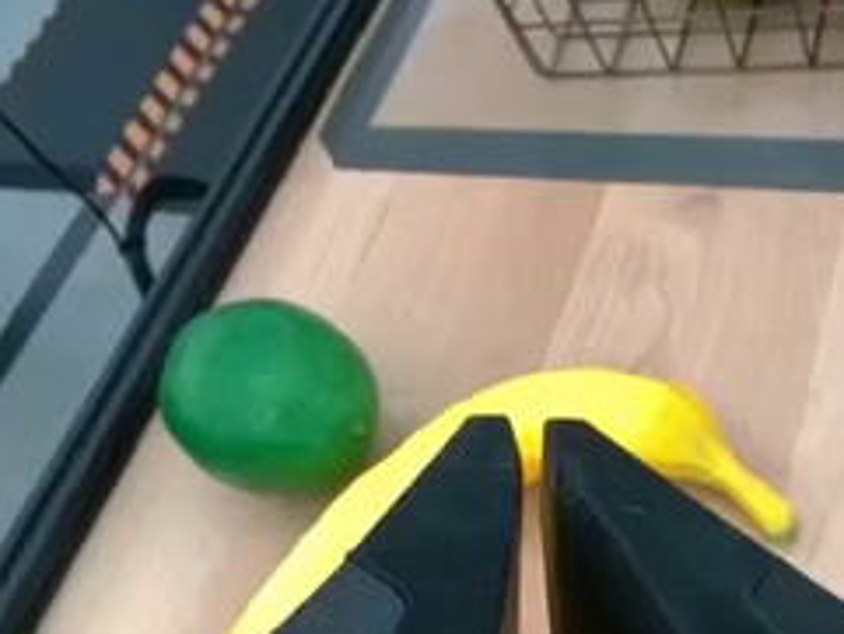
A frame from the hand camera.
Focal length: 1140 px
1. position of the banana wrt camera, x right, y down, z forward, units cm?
(7.1, 4.1, 35.5)
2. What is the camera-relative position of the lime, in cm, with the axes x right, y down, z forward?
(-5.3, 3.2, 37.8)
